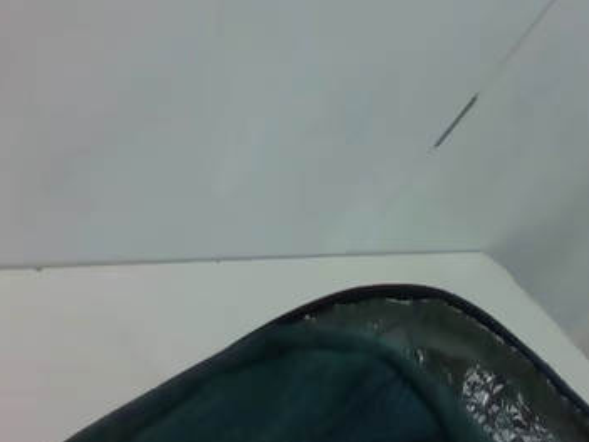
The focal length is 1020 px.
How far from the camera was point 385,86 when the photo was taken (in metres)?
0.578

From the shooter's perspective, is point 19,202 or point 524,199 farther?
point 524,199

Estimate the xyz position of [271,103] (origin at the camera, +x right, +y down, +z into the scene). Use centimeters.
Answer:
(-1.2, -6.0, 52.2)

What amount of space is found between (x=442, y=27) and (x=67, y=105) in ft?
0.749

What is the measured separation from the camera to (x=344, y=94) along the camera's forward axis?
55.9 cm

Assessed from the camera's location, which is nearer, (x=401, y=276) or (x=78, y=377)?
(x=78, y=377)

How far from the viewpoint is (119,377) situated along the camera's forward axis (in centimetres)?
48.7

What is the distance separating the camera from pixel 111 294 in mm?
531

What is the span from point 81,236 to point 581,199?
0.595 m

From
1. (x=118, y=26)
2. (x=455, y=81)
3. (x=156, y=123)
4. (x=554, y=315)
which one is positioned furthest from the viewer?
(x=554, y=315)

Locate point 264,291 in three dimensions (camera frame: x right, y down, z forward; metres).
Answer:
(-0.018, 0.043, 0.624)

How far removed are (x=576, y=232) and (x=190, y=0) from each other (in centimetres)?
70.4

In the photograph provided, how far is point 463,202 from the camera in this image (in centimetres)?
78.5

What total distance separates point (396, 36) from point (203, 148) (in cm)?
12.1

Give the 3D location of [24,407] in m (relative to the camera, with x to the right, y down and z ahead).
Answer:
(-0.113, 0.078, 0.437)

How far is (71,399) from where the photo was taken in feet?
1.499

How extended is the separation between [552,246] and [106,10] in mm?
714

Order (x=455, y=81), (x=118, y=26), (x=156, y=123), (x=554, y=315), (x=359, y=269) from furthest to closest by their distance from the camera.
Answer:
(x=554, y=315)
(x=359, y=269)
(x=455, y=81)
(x=156, y=123)
(x=118, y=26)

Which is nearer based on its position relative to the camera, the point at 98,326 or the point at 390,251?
the point at 98,326

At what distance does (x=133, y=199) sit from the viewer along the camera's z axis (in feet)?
1.686

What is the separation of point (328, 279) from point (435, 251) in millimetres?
173

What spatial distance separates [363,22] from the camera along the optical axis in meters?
0.518

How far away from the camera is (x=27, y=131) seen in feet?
1.419
